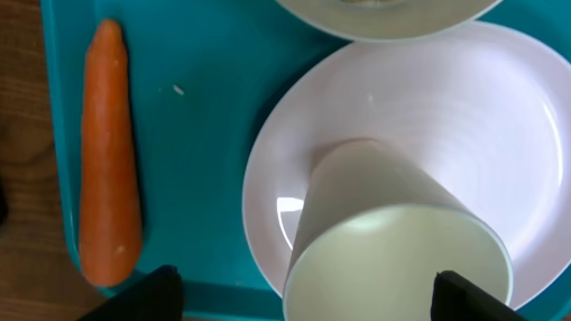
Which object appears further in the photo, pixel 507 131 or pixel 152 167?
pixel 152 167

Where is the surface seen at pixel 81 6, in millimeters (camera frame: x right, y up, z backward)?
(-93, 71, -170)

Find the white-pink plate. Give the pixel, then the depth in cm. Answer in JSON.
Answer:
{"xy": [487, 121], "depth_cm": 17.9}

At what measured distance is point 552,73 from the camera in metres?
0.156

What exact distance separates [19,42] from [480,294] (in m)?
0.223

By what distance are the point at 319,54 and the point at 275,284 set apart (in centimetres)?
12.7

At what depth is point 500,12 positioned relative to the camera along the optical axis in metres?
0.161

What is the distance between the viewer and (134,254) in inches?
8.23

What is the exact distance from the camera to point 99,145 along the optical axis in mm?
182

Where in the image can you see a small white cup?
(397, 257)

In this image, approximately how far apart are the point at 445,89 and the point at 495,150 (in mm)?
46

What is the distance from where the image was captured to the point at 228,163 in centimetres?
20.2

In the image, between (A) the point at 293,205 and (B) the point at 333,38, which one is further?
(A) the point at 293,205

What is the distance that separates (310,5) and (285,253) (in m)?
0.135

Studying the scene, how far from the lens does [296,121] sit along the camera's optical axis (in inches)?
7.10

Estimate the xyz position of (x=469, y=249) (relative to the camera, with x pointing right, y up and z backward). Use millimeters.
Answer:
(65, -31, -124)

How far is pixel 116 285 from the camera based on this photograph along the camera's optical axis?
0.228 meters

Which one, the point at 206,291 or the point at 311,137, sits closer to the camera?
the point at 311,137

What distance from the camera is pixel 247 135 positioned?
0.195 metres

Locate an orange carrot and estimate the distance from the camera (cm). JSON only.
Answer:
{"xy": [107, 155], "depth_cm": 18.4}
